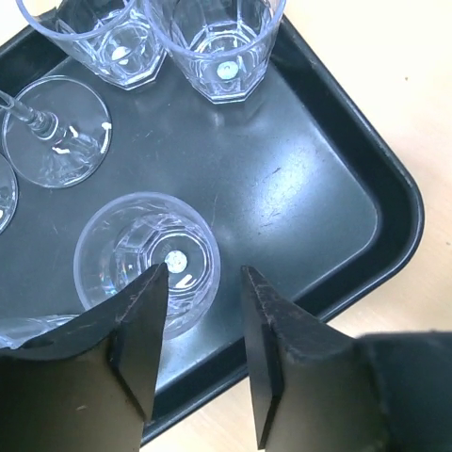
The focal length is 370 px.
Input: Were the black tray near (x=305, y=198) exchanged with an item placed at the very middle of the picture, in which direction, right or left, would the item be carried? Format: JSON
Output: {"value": "right"}
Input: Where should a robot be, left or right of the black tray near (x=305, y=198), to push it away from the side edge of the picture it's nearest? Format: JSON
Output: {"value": "right"}
